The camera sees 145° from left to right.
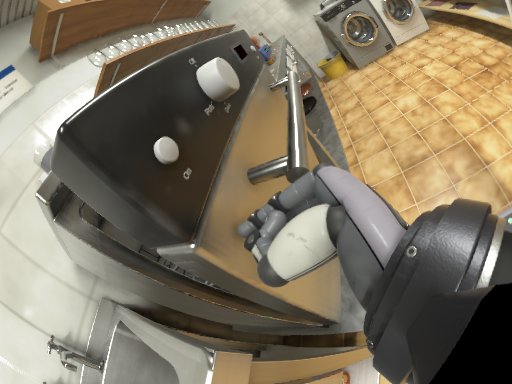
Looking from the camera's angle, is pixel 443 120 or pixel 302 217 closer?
pixel 302 217

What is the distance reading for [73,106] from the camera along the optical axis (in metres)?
0.591

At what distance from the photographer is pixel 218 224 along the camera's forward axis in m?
0.140

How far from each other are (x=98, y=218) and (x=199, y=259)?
44.5cm

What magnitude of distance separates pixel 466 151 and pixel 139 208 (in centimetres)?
137.8

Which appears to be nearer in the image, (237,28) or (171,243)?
(171,243)

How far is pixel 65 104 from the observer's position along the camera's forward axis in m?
0.559

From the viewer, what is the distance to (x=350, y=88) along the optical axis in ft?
6.207

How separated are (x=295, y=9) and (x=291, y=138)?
300.7 centimetres

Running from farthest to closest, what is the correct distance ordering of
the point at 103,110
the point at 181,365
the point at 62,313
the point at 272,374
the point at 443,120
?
the point at 443,120, the point at 62,313, the point at 272,374, the point at 181,365, the point at 103,110

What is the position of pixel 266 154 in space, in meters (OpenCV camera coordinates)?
(0.013, -0.047, 0.251)

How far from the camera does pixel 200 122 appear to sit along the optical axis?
0.145 metres

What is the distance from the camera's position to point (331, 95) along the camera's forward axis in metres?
2.114

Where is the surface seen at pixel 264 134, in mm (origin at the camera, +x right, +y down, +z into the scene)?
(11, -77, 265)

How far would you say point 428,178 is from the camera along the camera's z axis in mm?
826

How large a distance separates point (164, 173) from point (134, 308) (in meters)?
0.709

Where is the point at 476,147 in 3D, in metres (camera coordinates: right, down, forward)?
(1.223, -0.247, 0.617)

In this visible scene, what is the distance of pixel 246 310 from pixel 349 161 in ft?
4.434

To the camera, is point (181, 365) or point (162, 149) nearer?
point (162, 149)

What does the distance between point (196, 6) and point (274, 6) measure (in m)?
1.047

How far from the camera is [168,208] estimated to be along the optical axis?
0.334 feet

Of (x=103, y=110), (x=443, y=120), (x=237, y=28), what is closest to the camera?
(x=103, y=110)

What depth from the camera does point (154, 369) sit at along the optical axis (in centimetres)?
39.7
